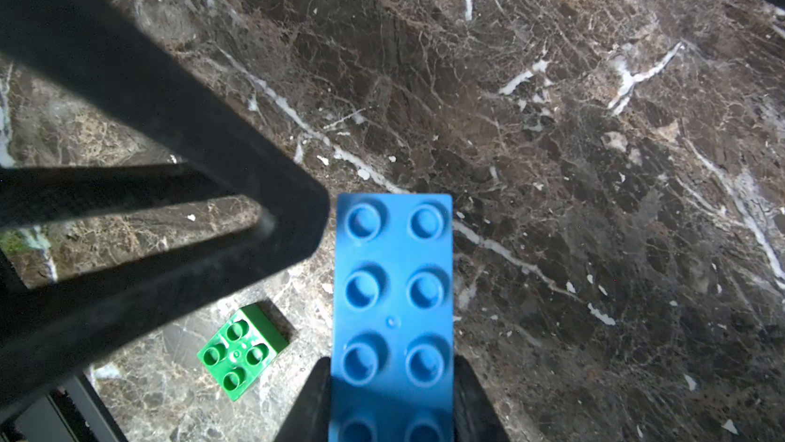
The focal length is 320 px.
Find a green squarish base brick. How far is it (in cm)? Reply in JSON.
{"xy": [248, 342], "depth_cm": 17.1}
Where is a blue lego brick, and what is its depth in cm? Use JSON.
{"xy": [392, 350], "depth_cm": 7.8}
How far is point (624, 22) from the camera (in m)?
0.222
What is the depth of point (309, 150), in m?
0.209
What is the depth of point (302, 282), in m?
0.194
